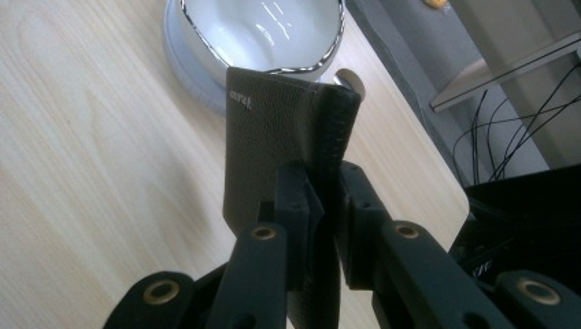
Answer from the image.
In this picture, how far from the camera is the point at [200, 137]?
263 millimetres
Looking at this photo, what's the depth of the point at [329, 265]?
91 millimetres
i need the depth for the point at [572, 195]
936 millimetres
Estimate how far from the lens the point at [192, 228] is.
241 millimetres
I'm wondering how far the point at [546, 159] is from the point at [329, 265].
1639 millimetres
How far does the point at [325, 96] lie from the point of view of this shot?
87 millimetres
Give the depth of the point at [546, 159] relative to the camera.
1296 millimetres
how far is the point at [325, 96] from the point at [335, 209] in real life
34 millimetres
